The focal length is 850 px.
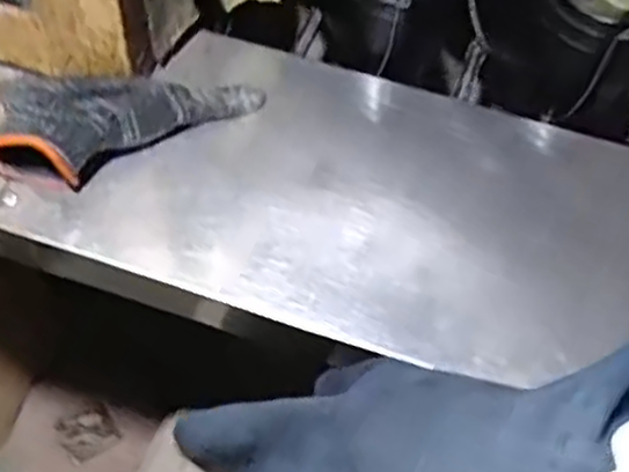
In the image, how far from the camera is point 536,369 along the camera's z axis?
511mm

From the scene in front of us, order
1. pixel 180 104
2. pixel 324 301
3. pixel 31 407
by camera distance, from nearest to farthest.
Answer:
pixel 324 301 < pixel 180 104 < pixel 31 407

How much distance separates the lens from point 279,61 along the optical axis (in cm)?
62.7

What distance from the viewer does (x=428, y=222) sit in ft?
1.815

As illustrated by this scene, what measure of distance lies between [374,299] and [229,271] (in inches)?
3.63

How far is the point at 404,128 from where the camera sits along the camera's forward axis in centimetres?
59.3

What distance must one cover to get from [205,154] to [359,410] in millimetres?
255

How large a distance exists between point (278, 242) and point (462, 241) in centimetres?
11.9

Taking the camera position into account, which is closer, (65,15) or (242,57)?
(65,15)

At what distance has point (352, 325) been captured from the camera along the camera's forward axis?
514 mm

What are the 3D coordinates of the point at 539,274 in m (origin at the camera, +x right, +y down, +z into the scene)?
(0.143, 0.025, 0.549)

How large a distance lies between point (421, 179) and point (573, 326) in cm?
13.5

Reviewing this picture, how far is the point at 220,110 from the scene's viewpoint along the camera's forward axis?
1.942 ft

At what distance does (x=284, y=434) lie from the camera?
1.410 feet

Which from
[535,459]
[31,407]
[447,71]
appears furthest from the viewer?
[31,407]

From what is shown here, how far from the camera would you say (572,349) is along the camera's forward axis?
0.519 metres

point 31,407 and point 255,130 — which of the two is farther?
point 31,407

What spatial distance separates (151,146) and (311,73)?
133mm

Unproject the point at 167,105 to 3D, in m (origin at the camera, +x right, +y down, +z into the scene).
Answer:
(-0.100, -0.088, 0.572)

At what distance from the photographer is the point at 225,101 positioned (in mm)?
594

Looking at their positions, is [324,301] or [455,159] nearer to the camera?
[324,301]

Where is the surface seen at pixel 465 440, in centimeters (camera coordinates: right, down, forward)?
(6.1, 8.3, 34.4)

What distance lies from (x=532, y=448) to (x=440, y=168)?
27.3 cm
